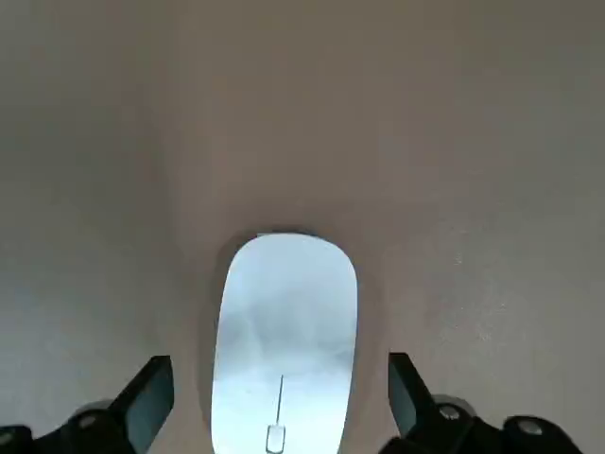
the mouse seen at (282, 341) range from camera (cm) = 15
